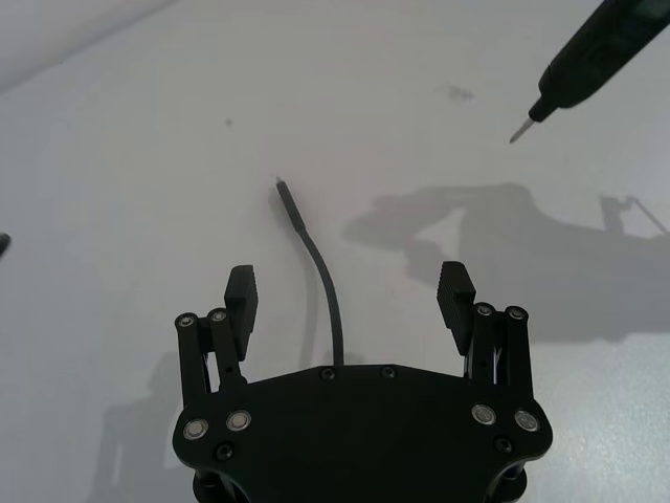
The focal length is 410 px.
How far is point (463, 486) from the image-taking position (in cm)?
8.6

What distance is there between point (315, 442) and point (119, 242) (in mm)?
258

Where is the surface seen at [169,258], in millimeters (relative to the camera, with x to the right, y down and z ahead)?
(-116, 3, 288)

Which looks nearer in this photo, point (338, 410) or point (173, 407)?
point (338, 410)

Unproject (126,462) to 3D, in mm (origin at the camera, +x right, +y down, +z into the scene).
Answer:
(-110, 110, 215)

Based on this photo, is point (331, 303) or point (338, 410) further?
point (331, 303)

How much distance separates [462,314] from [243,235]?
18.4cm

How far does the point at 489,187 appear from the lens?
0.301m

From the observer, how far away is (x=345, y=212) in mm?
298

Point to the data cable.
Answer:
(315, 257)

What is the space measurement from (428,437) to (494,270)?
187 mm

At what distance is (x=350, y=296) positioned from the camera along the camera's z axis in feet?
0.849

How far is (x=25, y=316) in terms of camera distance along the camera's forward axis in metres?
0.273

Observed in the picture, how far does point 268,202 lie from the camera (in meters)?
0.309

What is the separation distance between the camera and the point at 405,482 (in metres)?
0.086

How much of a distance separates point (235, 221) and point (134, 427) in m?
0.146

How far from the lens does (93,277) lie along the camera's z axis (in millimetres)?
286
